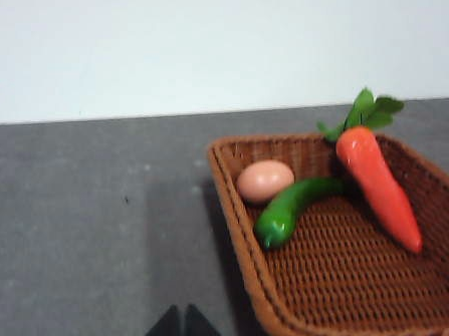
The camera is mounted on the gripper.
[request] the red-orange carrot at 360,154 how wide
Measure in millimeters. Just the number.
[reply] 29
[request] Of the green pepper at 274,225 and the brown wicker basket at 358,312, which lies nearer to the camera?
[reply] brown wicker basket
